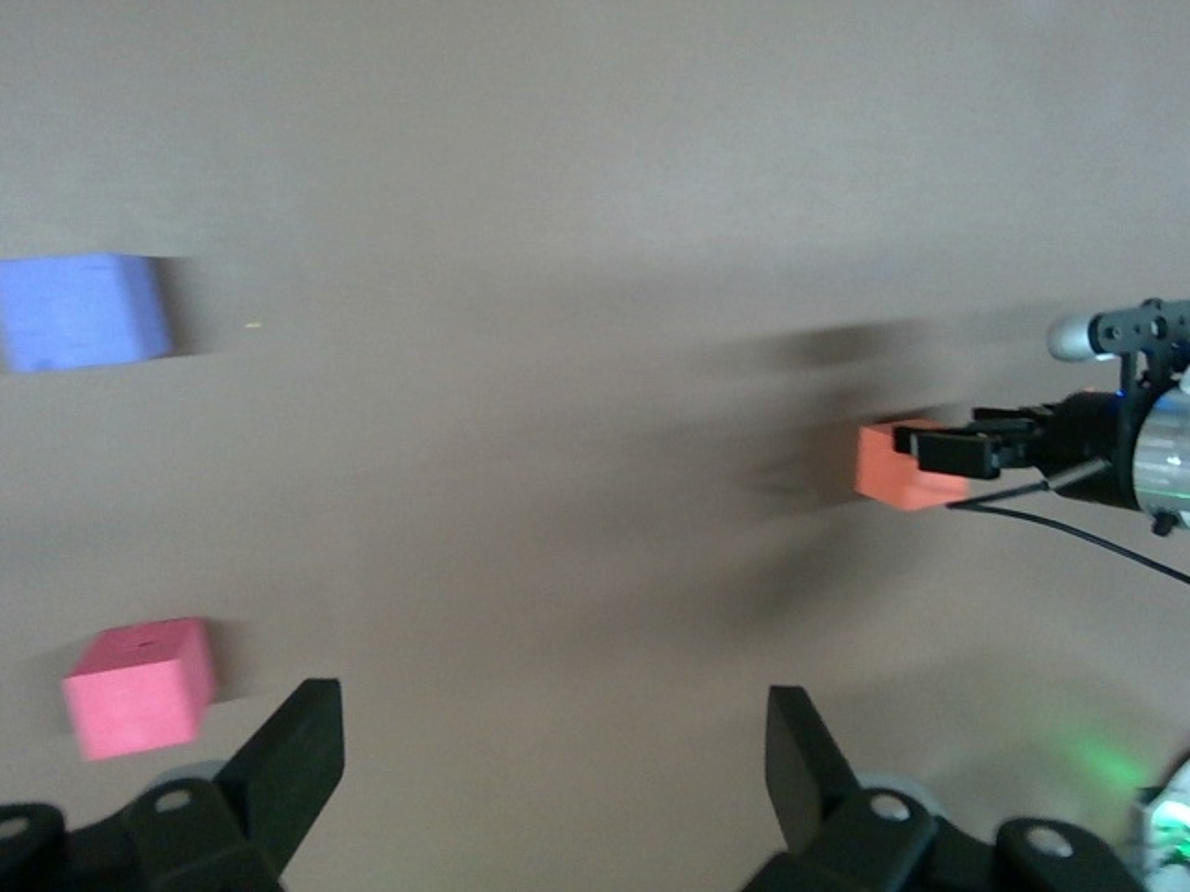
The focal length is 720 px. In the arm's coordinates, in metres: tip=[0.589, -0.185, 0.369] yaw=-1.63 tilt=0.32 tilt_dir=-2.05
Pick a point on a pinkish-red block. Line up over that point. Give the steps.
Pinkish-red block: pixel (138, 688)
Spot straight below the gripper: (434, 436)
Gap right in the image ≈ -0.193 m
Gap up in the image ≈ -0.135 m
Image right, in the arm's axes = (cos(yaw), sin(yaw)) = (cos(-1.63), sin(-1.63)) = (-0.059, -0.998)
Image up, in the arm's axes = (-sin(yaw), cos(yaw)) = (0.998, -0.059)
Move = gap right * image right + gap up * image up = -0.193 * (-0.059, -0.998) + (-0.135) * (0.998, -0.059) = (-0.123, 0.201) m
Goal = tip + move = (0.589, -0.185) + (-0.123, 0.201) = (0.466, 0.016) m
Length of the move = sqrt((-0.123)^2 + 0.201^2) = 0.236 m
Lined up before the move (within 0.02 m)? 0.236 >= 0.02, so no
